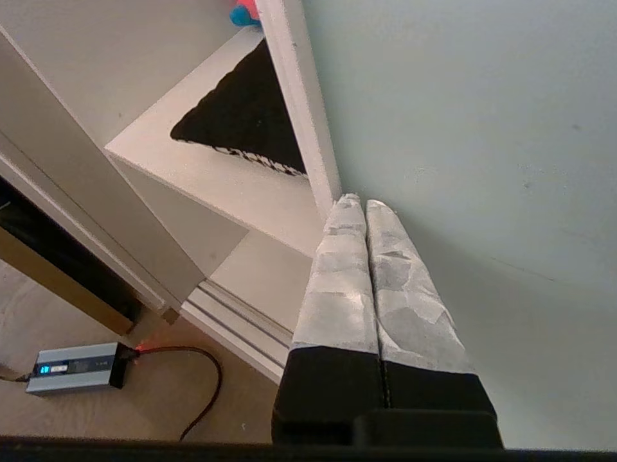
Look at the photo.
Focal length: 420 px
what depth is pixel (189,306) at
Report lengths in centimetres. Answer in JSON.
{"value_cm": 103.0}
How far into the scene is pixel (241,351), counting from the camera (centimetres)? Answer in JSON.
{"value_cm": 94.4}
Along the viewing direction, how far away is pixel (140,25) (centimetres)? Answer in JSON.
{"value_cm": 65.8}
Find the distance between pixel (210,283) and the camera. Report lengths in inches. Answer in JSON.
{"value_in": 41.4}
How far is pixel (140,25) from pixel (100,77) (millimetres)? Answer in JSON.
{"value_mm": 104}
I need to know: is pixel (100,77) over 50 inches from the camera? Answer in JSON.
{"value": false}
